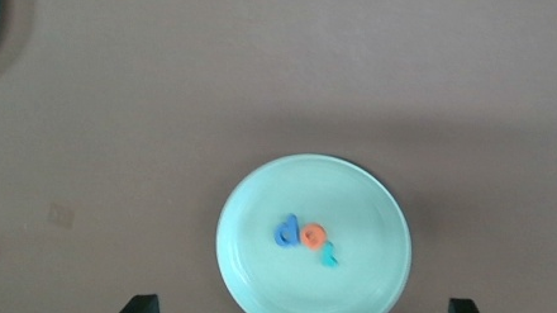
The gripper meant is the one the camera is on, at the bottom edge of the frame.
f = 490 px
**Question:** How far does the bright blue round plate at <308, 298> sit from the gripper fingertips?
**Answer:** 15.1 inches

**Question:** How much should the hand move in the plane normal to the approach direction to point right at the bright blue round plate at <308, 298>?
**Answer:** 0.8 inches to the left, 6.3 inches down

